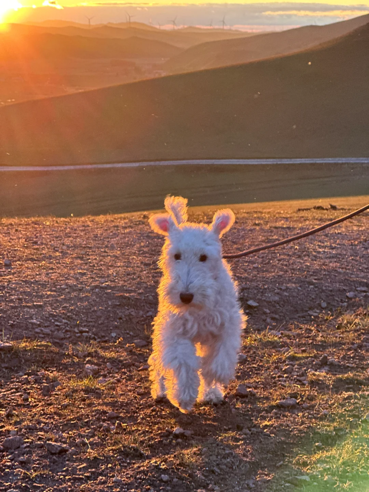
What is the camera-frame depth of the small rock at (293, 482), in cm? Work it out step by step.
Edge pixels: (285, 479), (300, 485)
True size across the view ≈ 11.6 cm
Apparent size = √((300 - 285)² + (485 - 479)²) = 16 px
Focal length ≈ 560 px
Distance from the camera = focal length · true size / apparent size = 560 · 11.6 / 16 = 406.0 cm
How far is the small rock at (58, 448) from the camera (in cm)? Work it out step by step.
Edge pixels: (45, 445), (68, 449)
True size across the view ≈ 19.6 cm
Apparent size = √((68 - 45)² + (449 - 445)²) = 23 px
Distance from the camera = focal length · true size / apparent size = 560 · 19.6 / 23 = 477.2 cm
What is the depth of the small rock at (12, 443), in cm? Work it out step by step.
Edge pixels: (3, 446), (23, 438)
True size across the view ≈ 17.9 cm
Apparent size = √((23 - 3)² + (446 - 438)²) = 22 px
Distance from the camera = focal length · true size / apparent size = 560 · 17.9 / 22 = 455.6 cm
